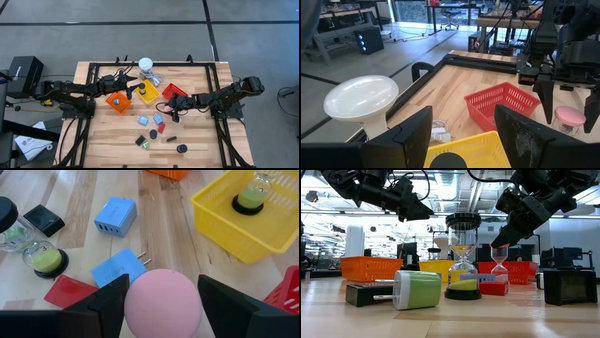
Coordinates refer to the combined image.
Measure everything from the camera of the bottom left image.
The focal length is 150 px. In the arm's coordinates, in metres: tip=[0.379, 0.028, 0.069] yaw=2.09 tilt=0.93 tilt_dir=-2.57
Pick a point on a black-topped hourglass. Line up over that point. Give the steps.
Black-topped hourglass: at (249, 195)
Going straight down, the gripper lands at: (163, 280)
Offset right in the image ≈ 0.134 m
Offset up in the image ≈ 0.150 m
Image right, in the arm's axes = (cos(yaw), sin(yaw)) = (cos(2.09), sin(2.09)) = (-0.496, 0.868)
Image up, in the arm's axes = (-sin(yaw), cos(yaw)) = (-0.868, -0.496)
Move = offset right · image right + offset up · image up = 0.134 · (-0.496, 0.868) + 0.150 · (-0.868, -0.496) = (-0.197, 0.042) m
Target = tip + move = (0.379, 0.028) + (-0.197, 0.042) = (0.182, 0.070) m
Length of the move = √((-0.197)² + 0.042²) = 0.201 m
Lined up already (within 0.02 m)? 0.201 ≥ 0.02, so no
